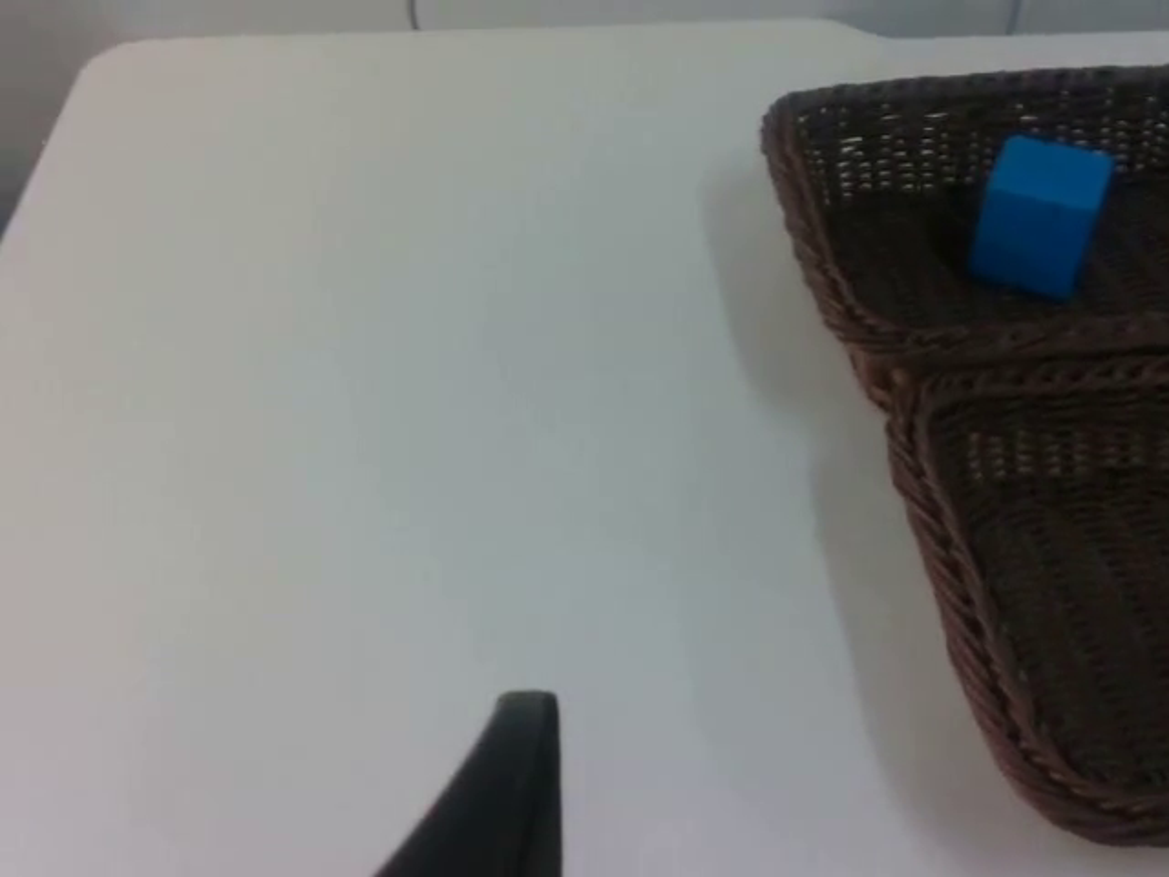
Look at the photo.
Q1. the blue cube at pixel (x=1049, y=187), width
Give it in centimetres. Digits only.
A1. 4.8

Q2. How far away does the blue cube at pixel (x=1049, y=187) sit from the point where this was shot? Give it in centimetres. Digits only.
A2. 51.6

